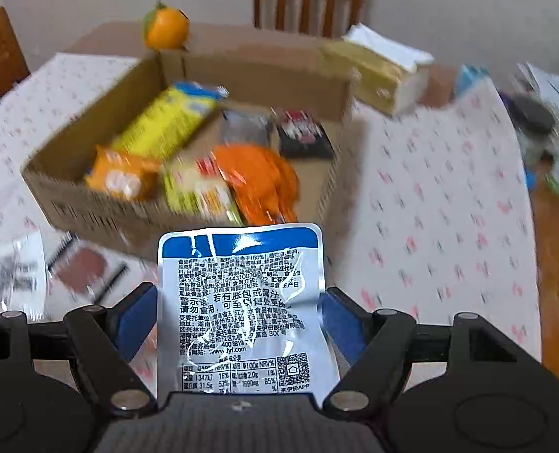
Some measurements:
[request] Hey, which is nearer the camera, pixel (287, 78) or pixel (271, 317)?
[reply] Pixel (271, 317).
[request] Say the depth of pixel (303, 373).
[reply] 5.1 inches.
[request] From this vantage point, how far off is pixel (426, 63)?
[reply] 17.9 inches.
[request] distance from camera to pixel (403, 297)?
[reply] 11.8 inches.
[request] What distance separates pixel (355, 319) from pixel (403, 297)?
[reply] 8.3 inches.
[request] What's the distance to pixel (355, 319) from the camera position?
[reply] 4.3 inches.
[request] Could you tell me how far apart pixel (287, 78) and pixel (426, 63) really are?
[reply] 8.4 inches.
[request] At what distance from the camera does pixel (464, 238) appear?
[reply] 13.5 inches.
